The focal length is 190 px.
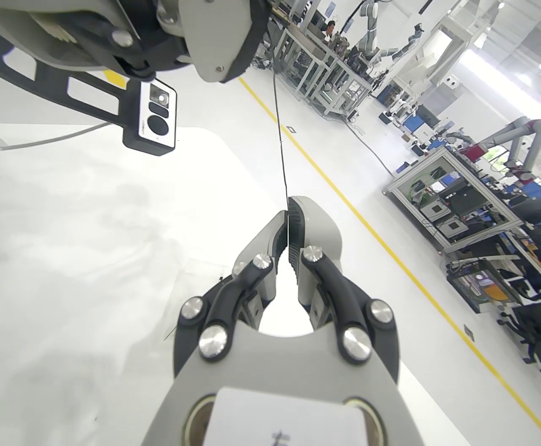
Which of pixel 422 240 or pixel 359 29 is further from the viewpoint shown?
pixel 359 29

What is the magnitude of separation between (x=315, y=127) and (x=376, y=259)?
220.1 centimetres

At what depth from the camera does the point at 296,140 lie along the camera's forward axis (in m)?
2.41

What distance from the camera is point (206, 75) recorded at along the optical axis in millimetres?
122

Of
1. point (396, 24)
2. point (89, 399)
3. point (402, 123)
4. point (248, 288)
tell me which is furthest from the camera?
point (402, 123)

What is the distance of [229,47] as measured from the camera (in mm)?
112

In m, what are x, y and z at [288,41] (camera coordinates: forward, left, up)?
(3.431, -0.023, 3.053)

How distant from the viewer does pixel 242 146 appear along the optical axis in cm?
174.9

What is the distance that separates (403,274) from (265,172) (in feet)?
5.73

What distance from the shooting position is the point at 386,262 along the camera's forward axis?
6.315 ft

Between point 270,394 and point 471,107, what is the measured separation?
21.838ft

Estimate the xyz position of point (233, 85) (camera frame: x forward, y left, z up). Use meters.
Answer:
(2.342, 0.659, 1.530)

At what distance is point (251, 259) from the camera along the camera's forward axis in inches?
3.42

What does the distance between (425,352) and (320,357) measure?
2.09 metres

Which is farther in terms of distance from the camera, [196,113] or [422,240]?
[422,240]

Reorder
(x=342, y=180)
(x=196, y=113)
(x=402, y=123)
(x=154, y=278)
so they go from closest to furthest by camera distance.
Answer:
(x=154, y=278) < (x=196, y=113) < (x=342, y=180) < (x=402, y=123)

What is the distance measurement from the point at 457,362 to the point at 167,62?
8.500ft

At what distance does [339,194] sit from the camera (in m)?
2.21

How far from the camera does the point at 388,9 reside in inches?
150.27

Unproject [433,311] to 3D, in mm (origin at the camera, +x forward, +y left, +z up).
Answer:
(1864, -1451, -1016)

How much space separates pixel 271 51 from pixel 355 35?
147.2 cm

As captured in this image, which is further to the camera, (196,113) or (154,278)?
(196,113)

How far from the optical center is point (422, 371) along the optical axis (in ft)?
4.43
